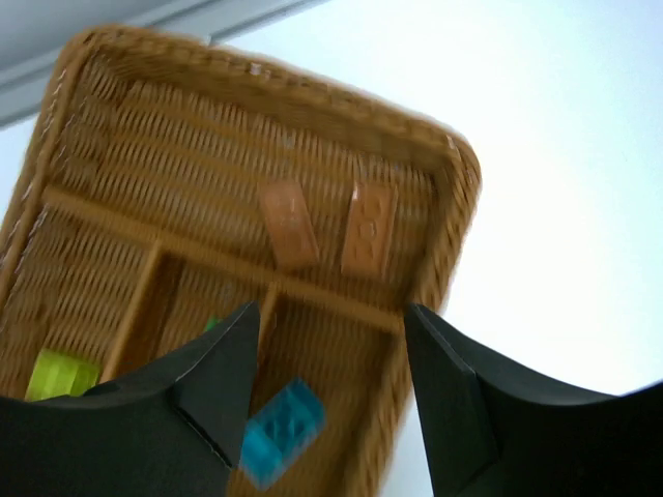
In the left-right direction, the wicker tray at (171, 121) is displaced from the claw by 12.6 centimeters left.
The distance from the camera to the wicker tray is 31.6 centimeters.
